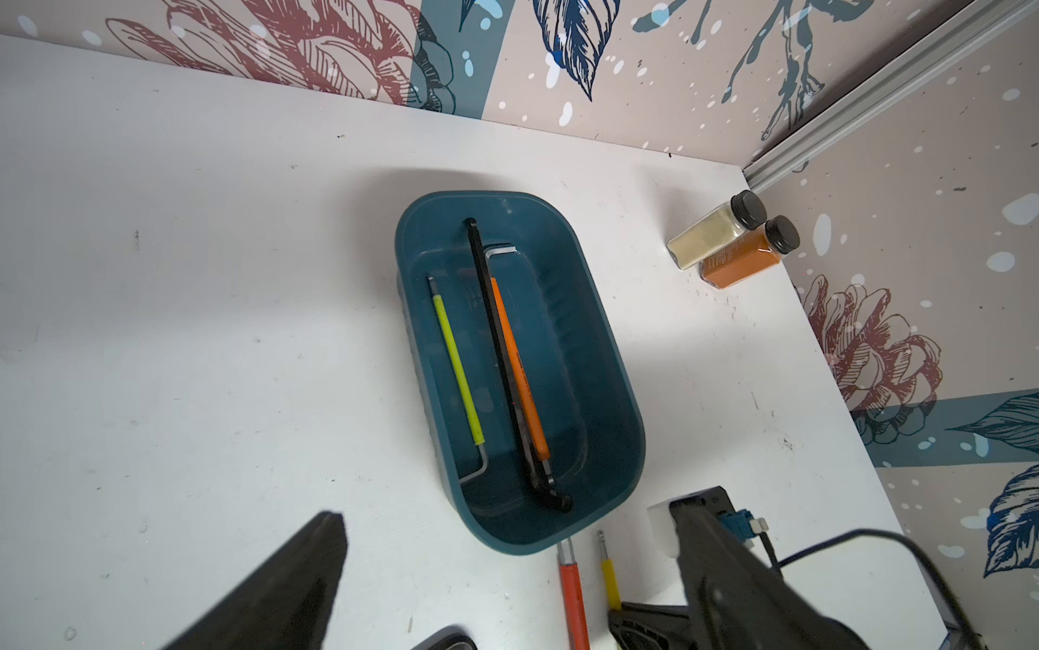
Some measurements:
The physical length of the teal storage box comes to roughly 24.8 centimeters.
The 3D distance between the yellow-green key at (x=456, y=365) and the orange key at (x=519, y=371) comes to 5.5 centimeters.
